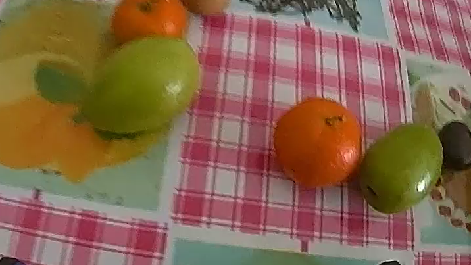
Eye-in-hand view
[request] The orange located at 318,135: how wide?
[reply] 39 millimetres.
